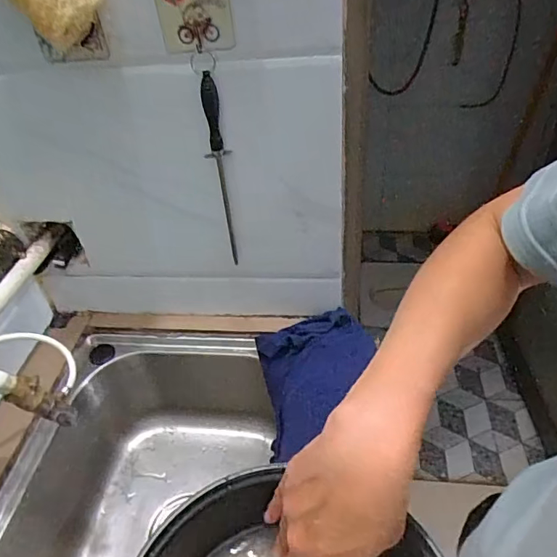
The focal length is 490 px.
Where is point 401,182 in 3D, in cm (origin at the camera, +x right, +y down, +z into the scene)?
(17.2, -13.5, 69.5)

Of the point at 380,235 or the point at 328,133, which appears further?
the point at 380,235

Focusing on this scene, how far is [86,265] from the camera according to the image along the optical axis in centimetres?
73.2

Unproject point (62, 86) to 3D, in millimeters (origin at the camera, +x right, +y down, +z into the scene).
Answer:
(-239, -212, 543)

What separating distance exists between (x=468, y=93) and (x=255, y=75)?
26.8 cm

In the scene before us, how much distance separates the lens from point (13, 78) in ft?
1.79

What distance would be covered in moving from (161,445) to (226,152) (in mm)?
502

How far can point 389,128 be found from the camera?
641mm

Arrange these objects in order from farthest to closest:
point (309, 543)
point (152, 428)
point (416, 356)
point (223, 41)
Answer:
point (152, 428)
point (223, 41)
point (416, 356)
point (309, 543)

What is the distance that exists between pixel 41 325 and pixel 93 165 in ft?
0.99

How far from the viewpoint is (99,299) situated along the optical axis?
774 mm

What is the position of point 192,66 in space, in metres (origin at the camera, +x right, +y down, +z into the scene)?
(-0.091, -0.224, 0.522)

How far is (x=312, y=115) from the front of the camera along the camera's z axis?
0.58 m

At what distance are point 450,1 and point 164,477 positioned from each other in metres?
0.76

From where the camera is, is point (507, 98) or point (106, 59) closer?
point (106, 59)

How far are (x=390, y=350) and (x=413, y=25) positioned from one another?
0.41 m

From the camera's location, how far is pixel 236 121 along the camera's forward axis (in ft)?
1.86

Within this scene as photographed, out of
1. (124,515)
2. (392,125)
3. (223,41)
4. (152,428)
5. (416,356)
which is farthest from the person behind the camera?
(152,428)

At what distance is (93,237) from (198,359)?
0.779 feet

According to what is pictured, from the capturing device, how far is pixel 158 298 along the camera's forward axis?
2.509ft

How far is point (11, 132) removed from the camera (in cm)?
59.5

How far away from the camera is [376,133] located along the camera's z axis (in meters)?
0.64

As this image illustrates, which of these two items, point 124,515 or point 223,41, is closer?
point 223,41
